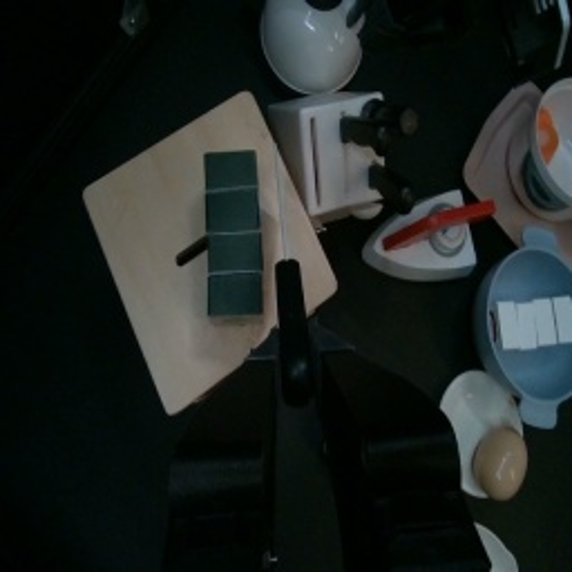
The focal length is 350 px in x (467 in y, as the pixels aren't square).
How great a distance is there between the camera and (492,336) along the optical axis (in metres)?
0.350

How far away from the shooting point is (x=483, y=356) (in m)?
0.358

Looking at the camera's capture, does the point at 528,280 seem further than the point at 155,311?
Yes

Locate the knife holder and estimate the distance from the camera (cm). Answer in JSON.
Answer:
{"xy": [338, 146], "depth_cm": 27.6}

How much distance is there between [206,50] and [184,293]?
254 mm

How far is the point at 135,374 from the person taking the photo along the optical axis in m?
0.352

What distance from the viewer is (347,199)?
28.5 cm

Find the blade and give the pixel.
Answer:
[284, 229]

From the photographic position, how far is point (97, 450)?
0.341 m

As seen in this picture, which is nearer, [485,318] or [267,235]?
[267,235]

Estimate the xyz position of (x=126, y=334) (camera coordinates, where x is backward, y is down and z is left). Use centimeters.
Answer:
(-35.6, 3.5, 16.4)

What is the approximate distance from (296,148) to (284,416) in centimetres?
19.8

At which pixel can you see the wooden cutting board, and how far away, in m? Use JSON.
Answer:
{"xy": [146, 224], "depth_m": 0.262}

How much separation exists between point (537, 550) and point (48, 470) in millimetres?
501

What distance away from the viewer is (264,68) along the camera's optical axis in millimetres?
405

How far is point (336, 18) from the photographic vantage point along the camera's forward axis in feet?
1.192

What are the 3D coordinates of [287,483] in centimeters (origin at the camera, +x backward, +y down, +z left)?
(-35.2, 14.7, 0.0)

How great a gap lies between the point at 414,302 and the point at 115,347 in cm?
31.9

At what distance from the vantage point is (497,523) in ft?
1.199

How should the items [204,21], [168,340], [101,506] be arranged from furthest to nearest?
[204,21] → [101,506] → [168,340]
